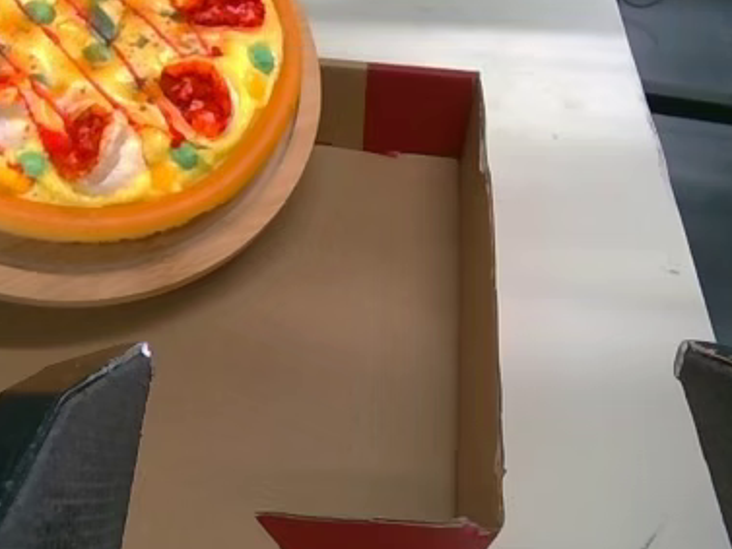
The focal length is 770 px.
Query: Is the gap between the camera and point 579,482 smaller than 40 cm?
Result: Yes.
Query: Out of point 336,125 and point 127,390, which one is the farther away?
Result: Point 336,125.
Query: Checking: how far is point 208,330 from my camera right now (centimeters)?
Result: 26.6 cm.
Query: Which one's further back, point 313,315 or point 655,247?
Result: Point 655,247.
